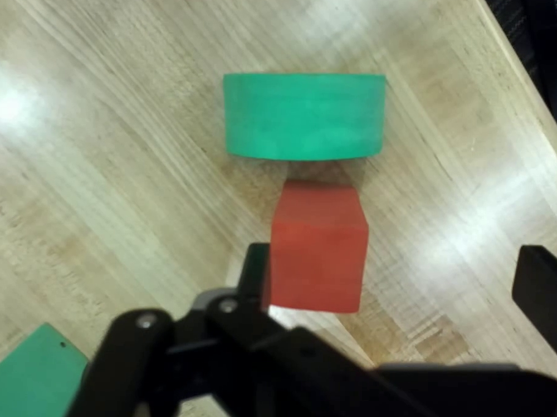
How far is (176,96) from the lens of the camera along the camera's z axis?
23.7cm

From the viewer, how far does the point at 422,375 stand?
90mm

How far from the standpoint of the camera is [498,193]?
234mm

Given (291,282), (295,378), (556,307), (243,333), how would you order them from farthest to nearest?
(291,282) → (556,307) → (243,333) → (295,378)

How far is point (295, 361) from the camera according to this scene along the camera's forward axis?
0.09 m

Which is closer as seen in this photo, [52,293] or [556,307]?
[556,307]

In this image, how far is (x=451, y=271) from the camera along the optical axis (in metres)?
0.25

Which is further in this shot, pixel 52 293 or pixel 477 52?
pixel 52 293

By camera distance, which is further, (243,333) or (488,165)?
(488,165)

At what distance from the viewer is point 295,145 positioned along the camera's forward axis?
0.20m

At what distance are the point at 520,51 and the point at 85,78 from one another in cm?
118.6

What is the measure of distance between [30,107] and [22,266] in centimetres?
9.3

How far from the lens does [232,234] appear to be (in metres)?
0.26

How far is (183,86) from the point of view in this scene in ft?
0.77

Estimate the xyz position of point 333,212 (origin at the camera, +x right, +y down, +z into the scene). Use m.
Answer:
(0.023, 0.002, 0.184)

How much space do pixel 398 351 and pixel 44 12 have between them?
0.870 feet

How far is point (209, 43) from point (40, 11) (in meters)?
0.09

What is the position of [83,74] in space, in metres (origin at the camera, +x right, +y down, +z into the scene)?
(-0.100, -0.069, 0.239)

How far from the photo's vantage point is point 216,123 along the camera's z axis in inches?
9.41

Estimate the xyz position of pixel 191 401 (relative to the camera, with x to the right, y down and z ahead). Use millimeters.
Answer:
(-55, 122, 287)

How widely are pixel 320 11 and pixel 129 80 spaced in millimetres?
103

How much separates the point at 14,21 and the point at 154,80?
0.07 meters

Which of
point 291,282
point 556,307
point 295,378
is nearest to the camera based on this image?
point 295,378
